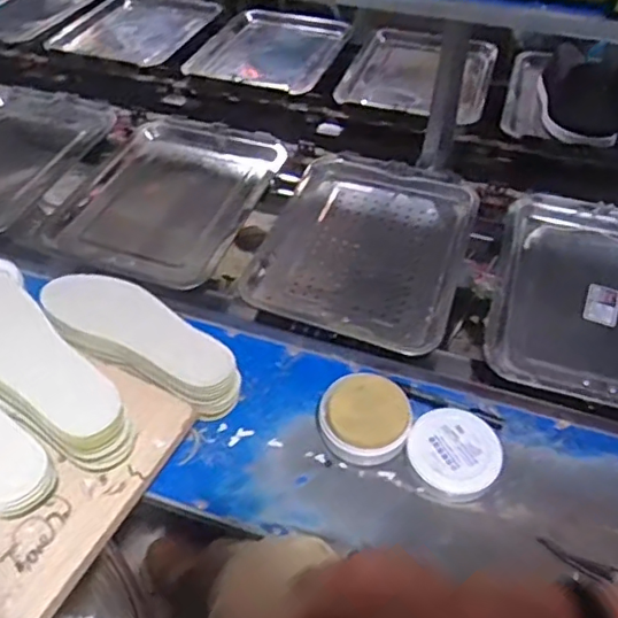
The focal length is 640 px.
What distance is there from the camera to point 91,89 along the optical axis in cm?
134.3

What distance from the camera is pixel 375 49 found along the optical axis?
1.440 meters

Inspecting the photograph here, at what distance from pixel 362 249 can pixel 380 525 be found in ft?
1.333

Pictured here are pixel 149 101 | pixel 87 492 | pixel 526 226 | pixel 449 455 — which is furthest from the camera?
pixel 149 101

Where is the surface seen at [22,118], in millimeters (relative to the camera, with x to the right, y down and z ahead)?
(-516, -342, 1155)

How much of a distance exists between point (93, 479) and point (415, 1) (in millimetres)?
612

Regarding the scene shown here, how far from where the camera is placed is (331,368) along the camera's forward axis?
2.642 ft

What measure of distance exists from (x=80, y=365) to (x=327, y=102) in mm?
757

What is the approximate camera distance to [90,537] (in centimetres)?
60.2

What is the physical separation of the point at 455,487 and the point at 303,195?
20.83 inches

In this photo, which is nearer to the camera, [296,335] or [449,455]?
[449,455]

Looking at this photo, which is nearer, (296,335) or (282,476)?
(282,476)

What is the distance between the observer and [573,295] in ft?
3.062

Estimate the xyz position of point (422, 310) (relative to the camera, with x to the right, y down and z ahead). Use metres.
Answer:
(0.145, 0.002, 0.823)

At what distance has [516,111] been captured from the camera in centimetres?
137.6

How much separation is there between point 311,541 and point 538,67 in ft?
3.595

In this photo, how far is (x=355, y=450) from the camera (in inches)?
28.12

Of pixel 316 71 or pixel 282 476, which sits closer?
pixel 282 476

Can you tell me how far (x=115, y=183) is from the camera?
1080mm

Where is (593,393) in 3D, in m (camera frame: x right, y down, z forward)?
(0.315, 0.094, 0.711)

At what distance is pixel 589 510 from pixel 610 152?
62.8 cm

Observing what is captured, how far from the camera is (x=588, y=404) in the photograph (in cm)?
72.1

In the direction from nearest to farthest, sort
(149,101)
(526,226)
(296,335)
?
(296,335) → (526,226) → (149,101)
